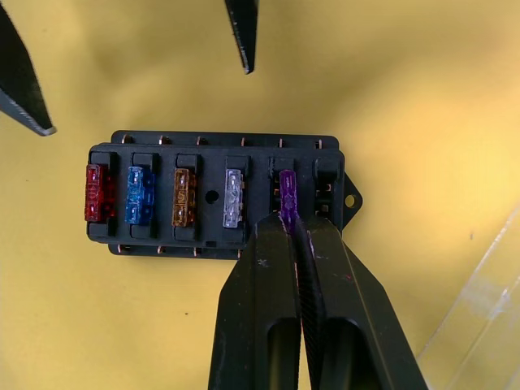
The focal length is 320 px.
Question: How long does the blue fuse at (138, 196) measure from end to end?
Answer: 2.2 cm

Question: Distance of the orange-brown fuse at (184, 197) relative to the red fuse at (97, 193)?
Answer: 3.3 cm

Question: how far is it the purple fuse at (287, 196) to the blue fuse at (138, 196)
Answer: 5.5 cm

